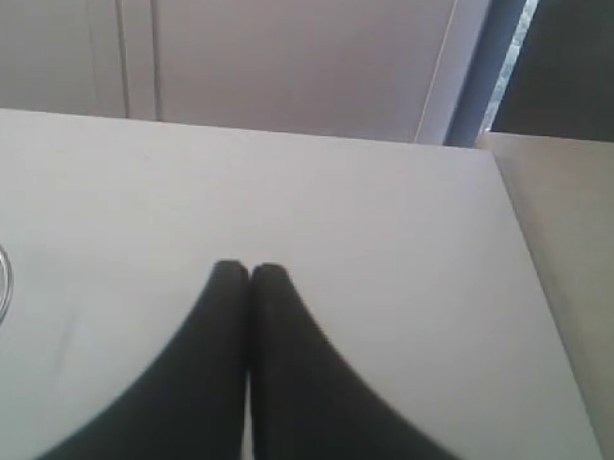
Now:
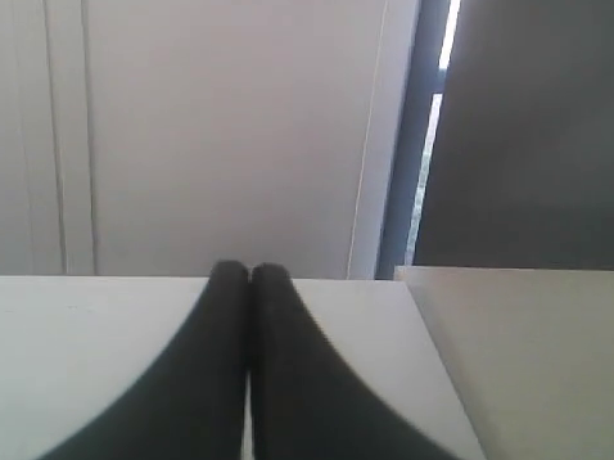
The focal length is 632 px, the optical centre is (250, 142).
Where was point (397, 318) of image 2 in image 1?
[476, 189]
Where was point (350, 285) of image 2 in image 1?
[425, 149]
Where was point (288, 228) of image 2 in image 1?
[359, 77]
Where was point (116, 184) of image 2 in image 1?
[174, 19]
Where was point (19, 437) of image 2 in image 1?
[74, 285]
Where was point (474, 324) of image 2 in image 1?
[563, 202]
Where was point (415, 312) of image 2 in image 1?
[497, 185]
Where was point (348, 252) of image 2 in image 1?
[423, 106]
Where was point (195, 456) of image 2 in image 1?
on the gripper
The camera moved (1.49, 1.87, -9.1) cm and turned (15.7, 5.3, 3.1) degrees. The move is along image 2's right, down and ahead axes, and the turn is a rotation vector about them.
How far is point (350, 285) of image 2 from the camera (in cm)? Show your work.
Match in image 1: (425, 149)
Lens distortion: small
With the camera's turn undone = (425, 149) rotated by (-15.7, -5.3, -3.1) degrees = (374, 317)
Parallax in y = 317 - 285 = 32 px
Pixels from centre = 317 - 142 = 175 px
Depth = (focal length * move down - pixels from centre * move ahead) / parallax = (632 * 1.87 - 175 * (-9.1)) / 32 = (1181.84 - (-1592.5)) / 32 = 2774.34 / 32 = 86.7 cm
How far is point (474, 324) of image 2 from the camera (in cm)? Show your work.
Match in image 1: (563, 202)
Lens distortion: small
With the camera's turn undone = (563, 202) rotated by (-15.7, -5.3, -3.1) degrees = (517, 363)
Parallax in x = 517 - 474 = 43 px
Pixels from centre = 517 - 250 = 267 px
Depth = (focal length * move right - pixels from centre * move ahead) / parallax = (632 * 1.49 - 267 * (-9.1)) / 43 = (941.68 - (-2429.7)) / 43 = 3371.38 / 43 = 78.4 cm
